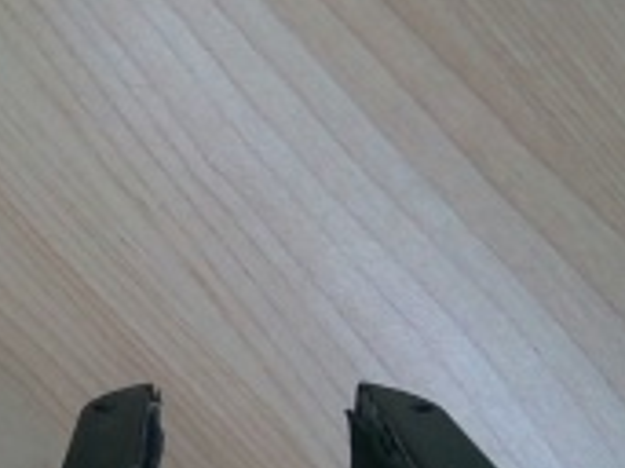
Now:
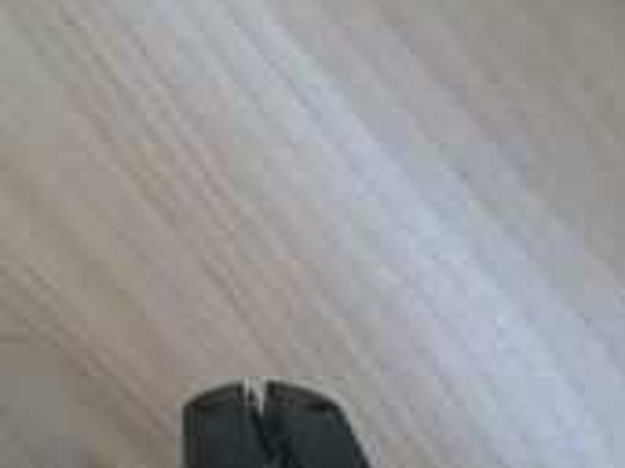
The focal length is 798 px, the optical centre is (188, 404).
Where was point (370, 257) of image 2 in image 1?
[370, 249]
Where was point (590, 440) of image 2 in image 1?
out of view
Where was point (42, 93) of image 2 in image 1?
[5, 82]
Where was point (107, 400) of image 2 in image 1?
[71, 414]
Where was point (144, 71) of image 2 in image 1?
[117, 57]
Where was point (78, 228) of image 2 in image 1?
[42, 223]
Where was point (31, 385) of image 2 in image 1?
out of view
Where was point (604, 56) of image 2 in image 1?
[619, 31]
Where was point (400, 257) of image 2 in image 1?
[403, 248]
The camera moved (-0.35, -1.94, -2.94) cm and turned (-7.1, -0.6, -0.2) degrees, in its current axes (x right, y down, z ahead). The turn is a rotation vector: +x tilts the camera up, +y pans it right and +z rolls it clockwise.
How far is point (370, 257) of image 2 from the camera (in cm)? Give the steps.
Same point in image 1: (370, 249)
Lens distortion: small
Without the rotation = (370, 249) rotated by (7.1, 0.6, 0.2) degrees = (386, 143)
Shift in y = 143 - 257 = -114 px
Pixels from centre = 143 - 404 = -261 px
Depth = (focal length * move down - pixels from centre * move ahead) / shift = (798 * (-1.94) - (-261) * (-2.94)) / (-114) = (-1548.12 - 767.34) / (-114) = -2315.46 / (-114) = 20.3 cm
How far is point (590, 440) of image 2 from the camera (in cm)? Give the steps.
Same point in image 1: out of view, so can't triangulate
Estimated depth: about 19.5 cm
